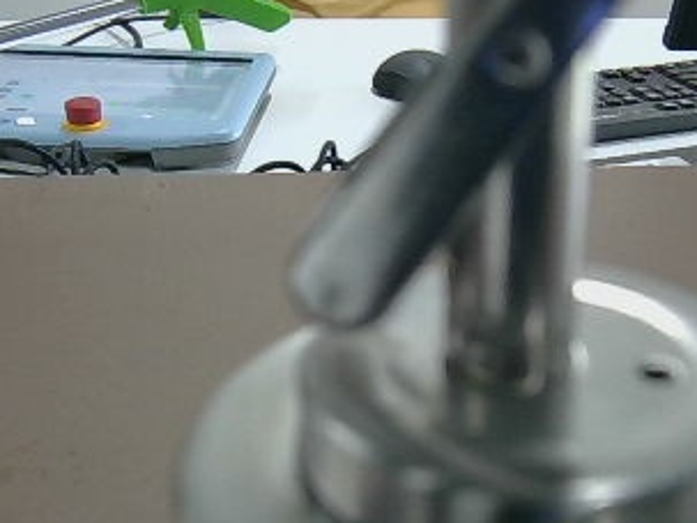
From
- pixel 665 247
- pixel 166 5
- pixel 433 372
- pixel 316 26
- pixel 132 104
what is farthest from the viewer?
pixel 316 26

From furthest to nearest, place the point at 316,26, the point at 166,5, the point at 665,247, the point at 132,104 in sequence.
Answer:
the point at 316,26 → the point at 166,5 → the point at 132,104 → the point at 665,247

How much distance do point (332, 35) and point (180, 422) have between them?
868 millimetres

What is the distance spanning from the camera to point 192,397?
43.1 cm

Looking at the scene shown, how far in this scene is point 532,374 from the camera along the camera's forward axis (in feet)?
0.47

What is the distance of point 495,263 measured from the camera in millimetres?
138

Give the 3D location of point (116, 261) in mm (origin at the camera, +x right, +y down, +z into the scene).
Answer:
(-115, 0, 532)

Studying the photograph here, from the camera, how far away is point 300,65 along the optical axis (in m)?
1.12

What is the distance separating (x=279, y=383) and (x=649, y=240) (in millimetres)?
426

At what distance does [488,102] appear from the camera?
0.403ft

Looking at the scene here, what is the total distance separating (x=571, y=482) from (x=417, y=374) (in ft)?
0.09

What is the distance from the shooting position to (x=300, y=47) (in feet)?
3.85

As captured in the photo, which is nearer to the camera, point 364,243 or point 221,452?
point 364,243

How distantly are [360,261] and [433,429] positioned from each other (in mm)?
26

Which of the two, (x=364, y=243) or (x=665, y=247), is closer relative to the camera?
(x=364, y=243)

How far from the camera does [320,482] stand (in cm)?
14.4

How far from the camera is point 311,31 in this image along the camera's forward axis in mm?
1226

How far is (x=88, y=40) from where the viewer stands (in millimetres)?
1136

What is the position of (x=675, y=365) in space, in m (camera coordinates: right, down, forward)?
(0.047, 0.015, 0.149)

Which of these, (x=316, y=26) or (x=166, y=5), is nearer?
(x=166, y=5)

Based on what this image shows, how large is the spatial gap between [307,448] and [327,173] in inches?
19.20

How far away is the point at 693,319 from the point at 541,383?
3.1 centimetres

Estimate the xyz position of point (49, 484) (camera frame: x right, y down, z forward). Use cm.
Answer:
(-10.7, 8.0, 38.2)
